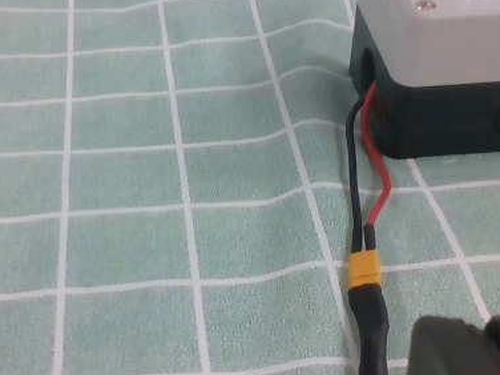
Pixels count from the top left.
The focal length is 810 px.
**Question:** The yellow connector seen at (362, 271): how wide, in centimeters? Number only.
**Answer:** 1.1

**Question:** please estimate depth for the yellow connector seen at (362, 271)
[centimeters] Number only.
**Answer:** 28.1

